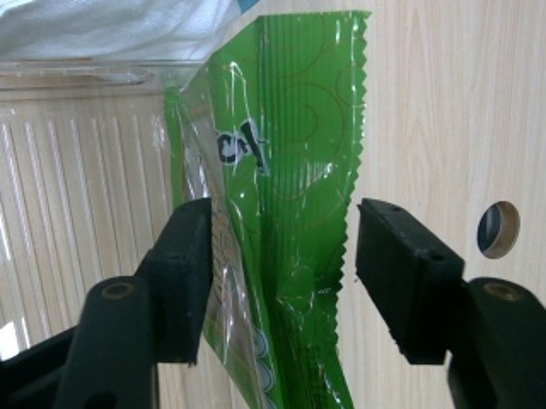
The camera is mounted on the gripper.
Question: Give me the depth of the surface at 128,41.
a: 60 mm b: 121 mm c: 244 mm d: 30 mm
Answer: b

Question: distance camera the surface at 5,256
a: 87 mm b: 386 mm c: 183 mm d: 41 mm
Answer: c

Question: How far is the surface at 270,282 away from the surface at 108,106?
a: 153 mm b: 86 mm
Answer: a

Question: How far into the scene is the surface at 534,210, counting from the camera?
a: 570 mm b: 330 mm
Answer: b

